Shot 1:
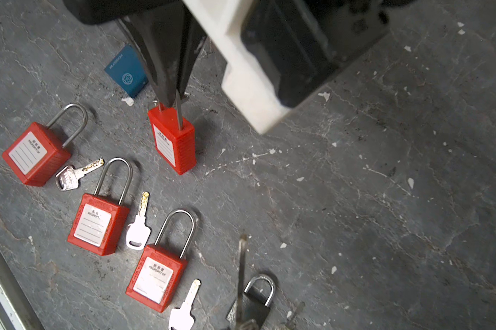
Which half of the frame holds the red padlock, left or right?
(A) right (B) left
(B)
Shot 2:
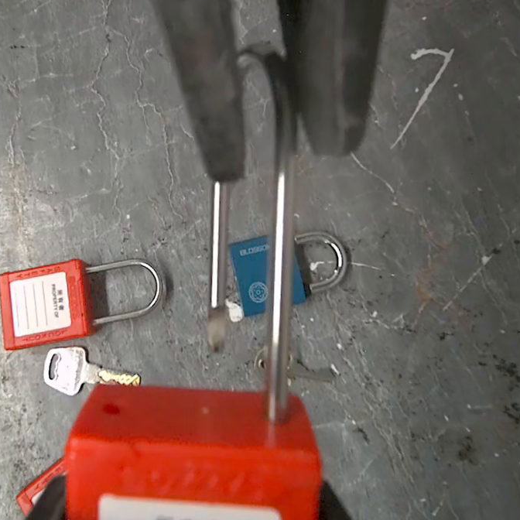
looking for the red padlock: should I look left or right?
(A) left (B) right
(A)
